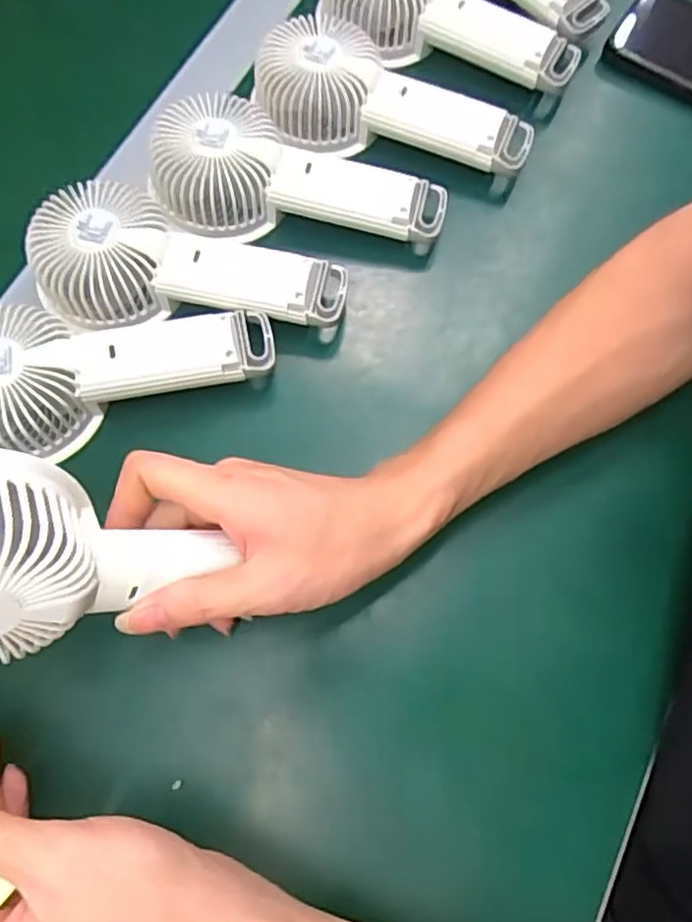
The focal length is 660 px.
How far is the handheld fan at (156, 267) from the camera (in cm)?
36.9
